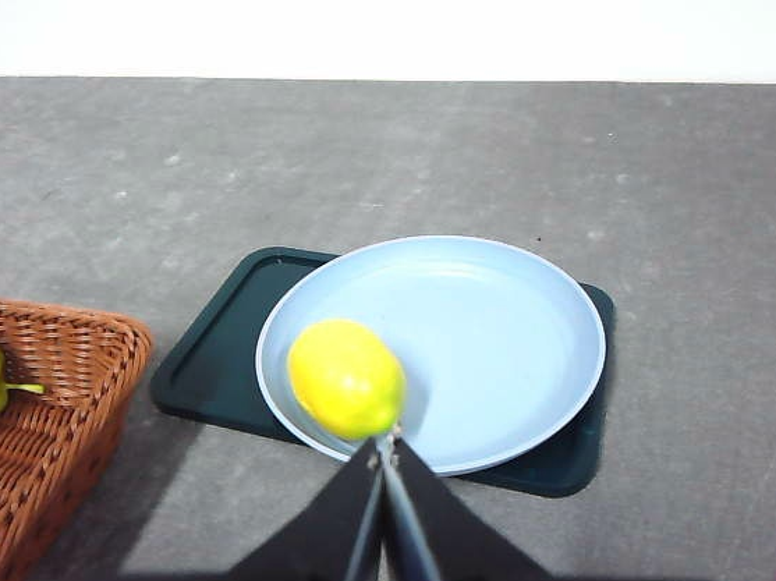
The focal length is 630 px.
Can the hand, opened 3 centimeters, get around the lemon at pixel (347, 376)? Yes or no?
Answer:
No
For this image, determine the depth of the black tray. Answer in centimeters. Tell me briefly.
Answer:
Approximately 39.2 centimeters.
